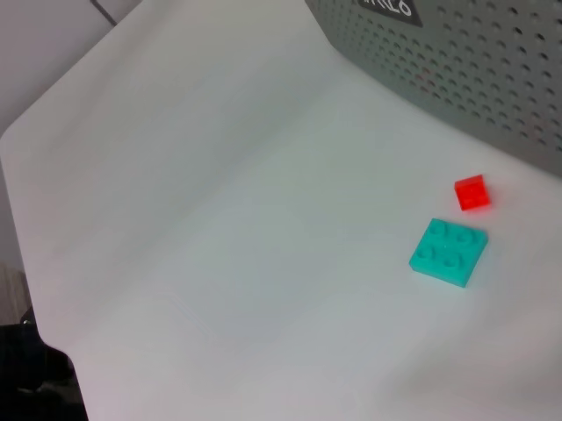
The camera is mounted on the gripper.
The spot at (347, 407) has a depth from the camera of 11 inches.
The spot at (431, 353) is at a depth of 11 inches.
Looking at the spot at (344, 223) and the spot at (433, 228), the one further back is the spot at (344, 223).
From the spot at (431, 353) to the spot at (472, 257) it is 2 inches.
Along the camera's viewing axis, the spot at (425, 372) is 11 inches out.
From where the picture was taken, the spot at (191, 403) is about 13 inches away.
